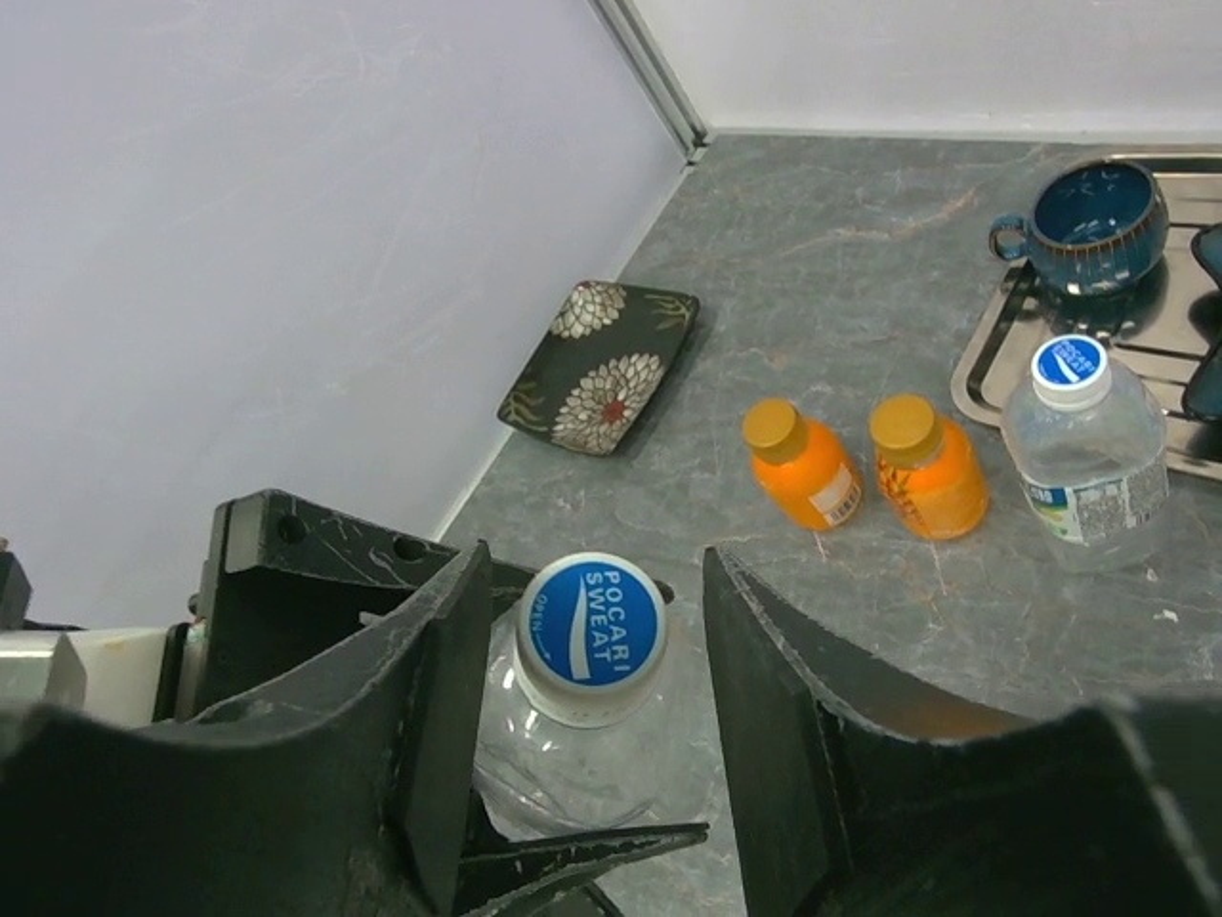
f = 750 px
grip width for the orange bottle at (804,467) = 6.1 cm
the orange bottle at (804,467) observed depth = 51.0 cm
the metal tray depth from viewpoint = 50.8 cm
